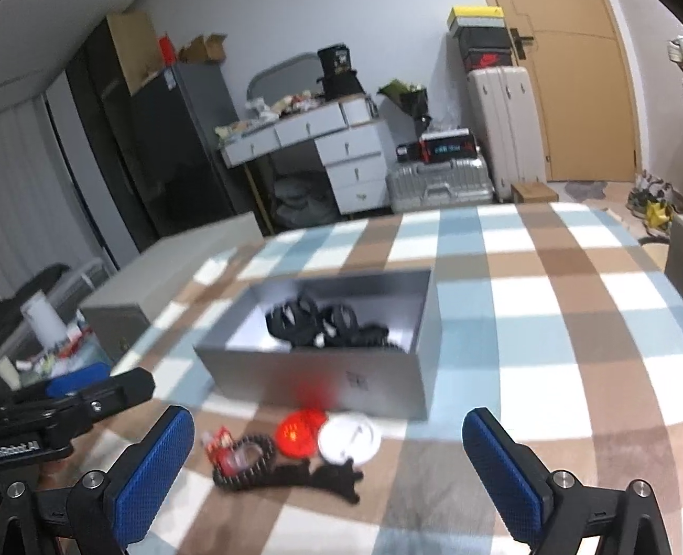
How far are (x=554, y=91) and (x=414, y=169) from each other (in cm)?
122.1

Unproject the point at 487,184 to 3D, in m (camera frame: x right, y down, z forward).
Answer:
(0.633, -0.420, 1.274)

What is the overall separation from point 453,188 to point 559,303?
1191 mm

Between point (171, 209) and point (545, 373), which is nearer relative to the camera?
point (545, 373)

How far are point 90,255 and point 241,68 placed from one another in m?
2.28

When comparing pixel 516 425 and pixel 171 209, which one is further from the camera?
pixel 171 209

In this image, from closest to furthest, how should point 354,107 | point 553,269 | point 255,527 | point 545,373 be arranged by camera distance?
point 255,527 → point 545,373 → point 553,269 → point 354,107

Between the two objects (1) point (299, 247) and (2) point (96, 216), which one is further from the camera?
(2) point (96, 216)

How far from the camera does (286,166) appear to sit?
7.256 feet

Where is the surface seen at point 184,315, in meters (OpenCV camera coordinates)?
(-0.246, 0.055, 0.462)

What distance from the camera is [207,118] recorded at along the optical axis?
1.81 meters

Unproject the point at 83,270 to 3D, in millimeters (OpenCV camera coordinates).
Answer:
(-1465, -89, 1413)

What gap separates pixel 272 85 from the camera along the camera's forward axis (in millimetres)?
1882

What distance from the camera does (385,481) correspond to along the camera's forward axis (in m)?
0.16

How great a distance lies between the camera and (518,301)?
271 mm

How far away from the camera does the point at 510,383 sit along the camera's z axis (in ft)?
0.65

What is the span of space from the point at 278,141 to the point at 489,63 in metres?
1.21

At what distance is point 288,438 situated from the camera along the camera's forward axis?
0.20 m

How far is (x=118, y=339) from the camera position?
1.922 ft

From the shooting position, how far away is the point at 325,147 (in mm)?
1646

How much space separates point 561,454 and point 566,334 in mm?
111

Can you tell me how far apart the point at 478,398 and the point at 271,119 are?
183.5 centimetres

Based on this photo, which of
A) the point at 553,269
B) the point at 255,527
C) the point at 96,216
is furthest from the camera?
the point at 96,216
